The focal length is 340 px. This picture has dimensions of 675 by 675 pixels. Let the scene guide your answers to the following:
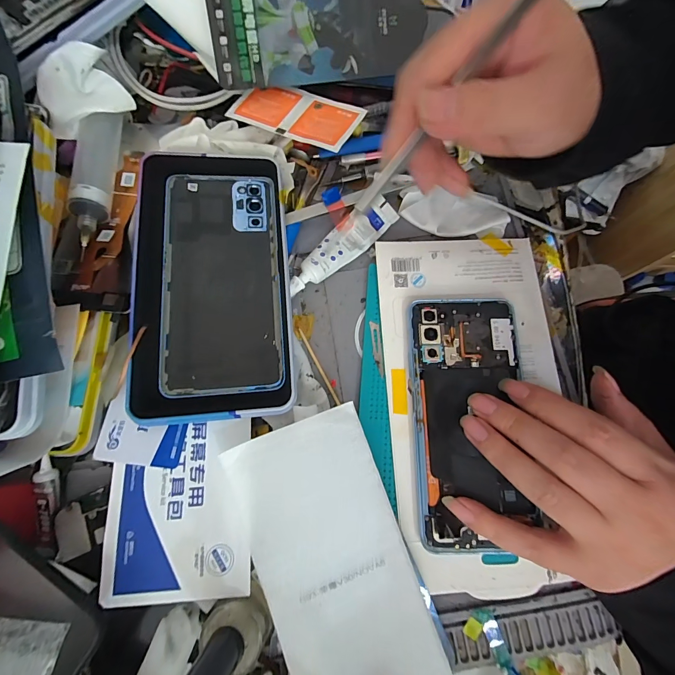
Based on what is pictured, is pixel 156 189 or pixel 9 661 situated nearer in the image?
pixel 9 661

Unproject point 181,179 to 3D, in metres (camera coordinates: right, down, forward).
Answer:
(-0.112, -0.114, 0.246)

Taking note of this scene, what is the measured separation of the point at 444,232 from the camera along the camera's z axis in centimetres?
26.7

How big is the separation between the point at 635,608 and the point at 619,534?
49 millimetres

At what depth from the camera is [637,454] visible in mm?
177

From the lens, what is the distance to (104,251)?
0.785 ft

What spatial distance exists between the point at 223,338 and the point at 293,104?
0.635 ft

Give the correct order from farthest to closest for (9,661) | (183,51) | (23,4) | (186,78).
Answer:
1. (186,78)
2. (183,51)
3. (23,4)
4. (9,661)

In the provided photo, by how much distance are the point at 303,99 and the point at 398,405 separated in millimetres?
246

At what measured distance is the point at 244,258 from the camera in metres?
0.237

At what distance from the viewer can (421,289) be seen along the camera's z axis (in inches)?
9.97

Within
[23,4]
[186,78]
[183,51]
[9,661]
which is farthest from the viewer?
[186,78]

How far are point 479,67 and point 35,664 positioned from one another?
336mm

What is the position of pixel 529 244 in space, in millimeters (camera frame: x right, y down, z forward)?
(148, -71, 262)

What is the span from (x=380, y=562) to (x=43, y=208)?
286 mm

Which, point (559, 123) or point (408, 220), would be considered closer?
point (559, 123)

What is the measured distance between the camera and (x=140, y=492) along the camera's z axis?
201 millimetres

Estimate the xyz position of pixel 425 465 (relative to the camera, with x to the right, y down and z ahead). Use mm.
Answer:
(56, 81, 217)

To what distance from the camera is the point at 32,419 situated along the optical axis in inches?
7.21

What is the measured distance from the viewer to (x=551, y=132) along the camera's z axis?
169mm

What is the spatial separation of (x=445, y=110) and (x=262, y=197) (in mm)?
143

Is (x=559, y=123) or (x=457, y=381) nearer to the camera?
(x=559, y=123)

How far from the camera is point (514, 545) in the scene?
7.50 inches
